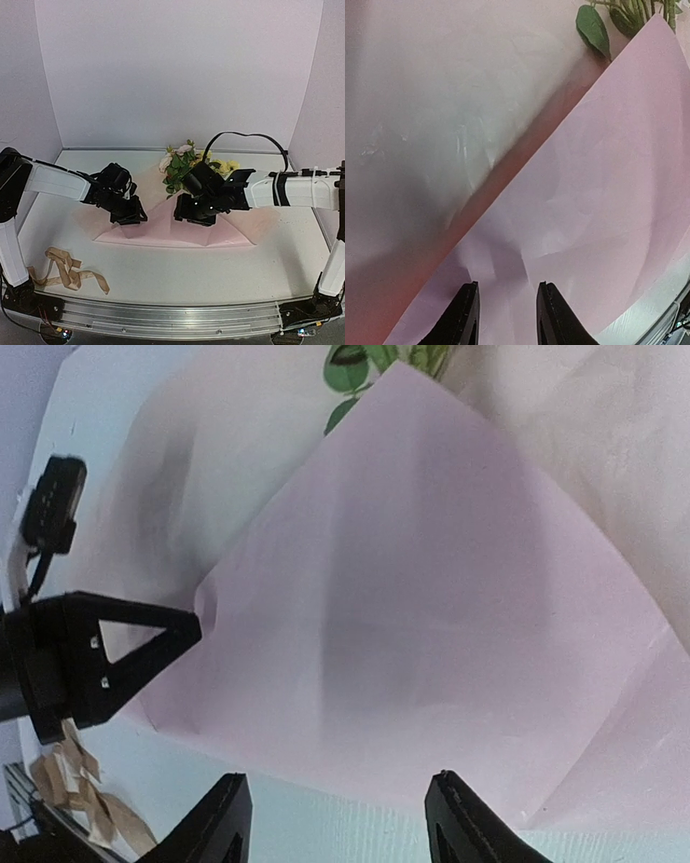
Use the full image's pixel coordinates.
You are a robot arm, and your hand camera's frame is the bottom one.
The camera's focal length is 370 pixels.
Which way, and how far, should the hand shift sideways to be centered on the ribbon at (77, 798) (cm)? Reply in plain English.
32.1 cm to the left, approximately.

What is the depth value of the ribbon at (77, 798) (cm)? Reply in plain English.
Approximately 33.5 cm.

